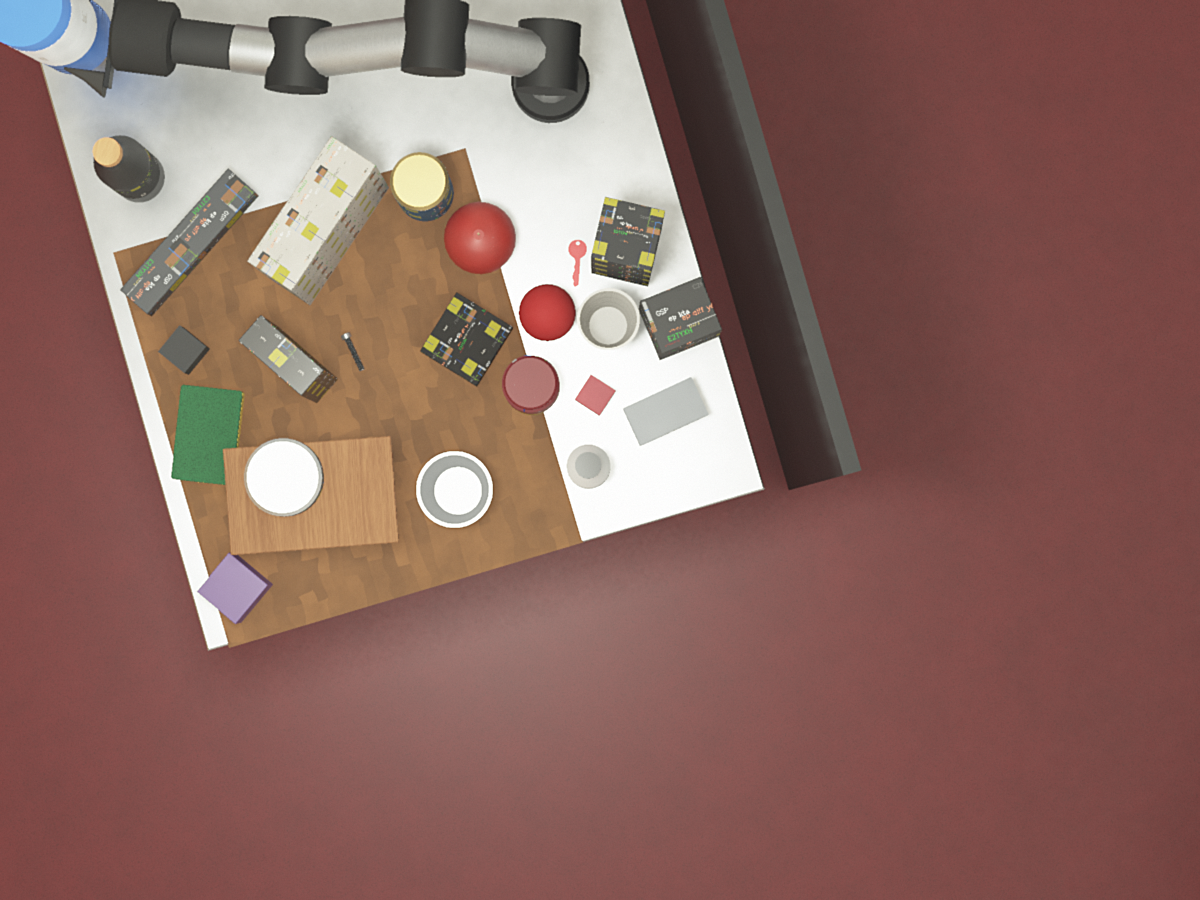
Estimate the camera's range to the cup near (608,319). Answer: About 349 centimeters
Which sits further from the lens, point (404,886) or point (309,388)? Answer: Point (404,886)
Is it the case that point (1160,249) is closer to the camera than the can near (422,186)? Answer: No
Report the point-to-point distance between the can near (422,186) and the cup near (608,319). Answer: About 28 centimeters
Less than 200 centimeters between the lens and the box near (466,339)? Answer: No
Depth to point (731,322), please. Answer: About 419 centimeters
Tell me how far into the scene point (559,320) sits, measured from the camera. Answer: About 344 centimeters
